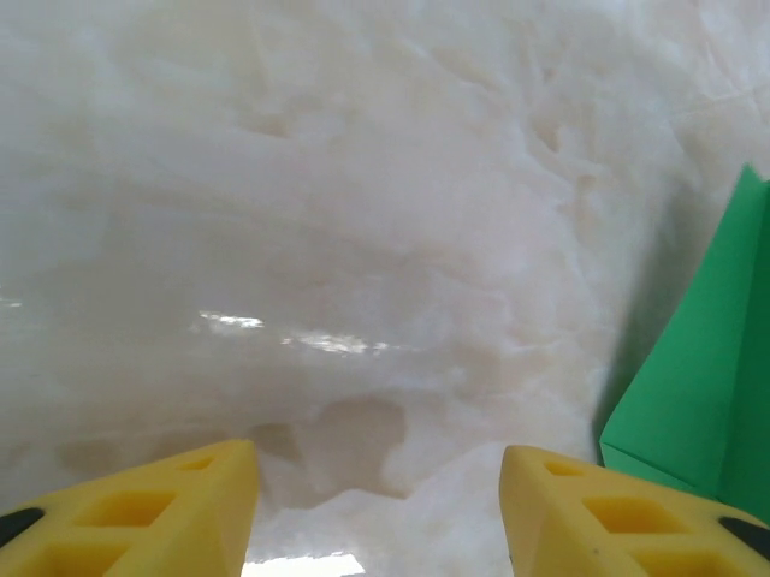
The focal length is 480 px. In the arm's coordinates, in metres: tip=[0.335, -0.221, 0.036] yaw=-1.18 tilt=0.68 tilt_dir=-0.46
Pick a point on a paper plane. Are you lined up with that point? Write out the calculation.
Paper plane: at (697, 385)
Spot straight below the gripper: (332, 433)
Gap right in the image: about 0.119 m
Gap up in the image: about 0.003 m
Image right, in the arm's axes = (cos(yaw), sin(yaw)) = (cos(-1.18), sin(-1.18)) = (0.381, -0.925)
Image up, in the arm's axes = (-sin(yaw), cos(yaw)) = (0.925, 0.381)
Move = gap right * image right + gap up * image up = 0.119 * (0.381, -0.925) + 0.003 * (0.925, 0.381) = (0.048, -0.109) m
Target = tip + move = (0.335, -0.221) + (0.048, -0.109) = (0.383, -0.330) m
Length of the move = sqrt(0.048^2 + (-0.109)^2) = 0.119 m
Lined up (within 0.02 m)? 0.119 >= 0.02, so no
